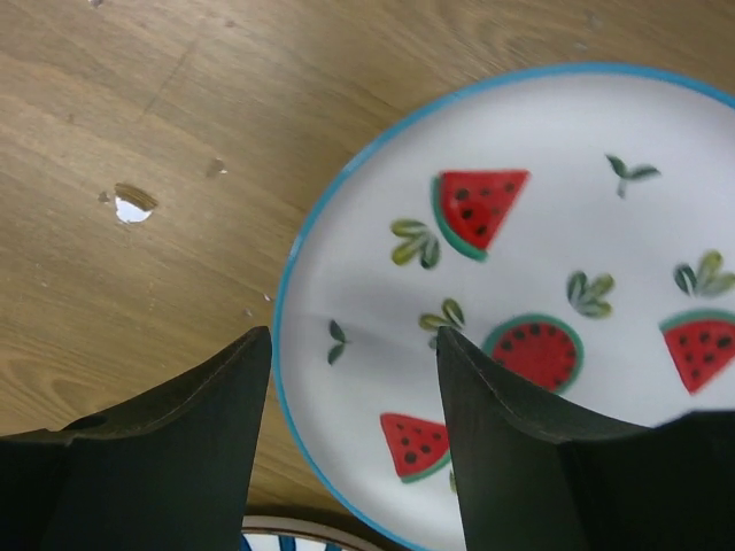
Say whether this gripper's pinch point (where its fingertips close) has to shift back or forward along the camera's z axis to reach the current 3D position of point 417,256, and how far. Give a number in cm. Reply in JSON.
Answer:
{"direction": "forward", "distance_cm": 2.0}

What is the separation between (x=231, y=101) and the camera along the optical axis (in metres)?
0.163

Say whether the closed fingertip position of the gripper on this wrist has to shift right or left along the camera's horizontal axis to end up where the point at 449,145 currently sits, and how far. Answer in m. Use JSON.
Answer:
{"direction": "right", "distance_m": 0.033}

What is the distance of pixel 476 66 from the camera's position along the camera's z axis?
0.155m

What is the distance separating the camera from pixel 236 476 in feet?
0.360

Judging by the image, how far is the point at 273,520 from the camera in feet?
0.686

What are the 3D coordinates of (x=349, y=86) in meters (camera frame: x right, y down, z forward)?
(-0.007, -0.068, 0.159)

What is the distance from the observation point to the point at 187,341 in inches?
7.63

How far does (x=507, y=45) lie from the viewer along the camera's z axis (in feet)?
0.502

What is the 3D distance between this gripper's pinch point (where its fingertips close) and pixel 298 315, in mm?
32

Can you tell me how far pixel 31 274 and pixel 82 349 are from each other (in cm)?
3.8

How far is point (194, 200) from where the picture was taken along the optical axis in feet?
0.572

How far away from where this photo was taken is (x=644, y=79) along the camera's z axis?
0.144 metres

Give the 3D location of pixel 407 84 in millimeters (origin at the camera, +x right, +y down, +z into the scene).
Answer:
(13, -68, 158)

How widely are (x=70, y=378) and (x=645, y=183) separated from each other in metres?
0.250

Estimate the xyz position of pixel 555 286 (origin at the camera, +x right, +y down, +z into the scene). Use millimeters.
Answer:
(70, 3, 172)

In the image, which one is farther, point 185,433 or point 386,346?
point 386,346

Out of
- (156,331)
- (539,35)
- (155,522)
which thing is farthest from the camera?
(156,331)

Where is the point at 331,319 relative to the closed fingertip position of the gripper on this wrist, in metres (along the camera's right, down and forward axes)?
(-0.009, -0.003, 0.026)

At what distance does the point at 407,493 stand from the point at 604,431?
0.151 metres

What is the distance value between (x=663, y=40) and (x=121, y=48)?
188 millimetres

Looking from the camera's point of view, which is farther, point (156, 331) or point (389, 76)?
point (156, 331)

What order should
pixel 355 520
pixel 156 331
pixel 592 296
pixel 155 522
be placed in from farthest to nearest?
pixel 355 520 > pixel 156 331 > pixel 592 296 > pixel 155 522

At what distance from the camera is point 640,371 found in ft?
0.592

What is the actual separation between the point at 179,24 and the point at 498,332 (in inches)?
6.38

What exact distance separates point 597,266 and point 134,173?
18.0 centimetres
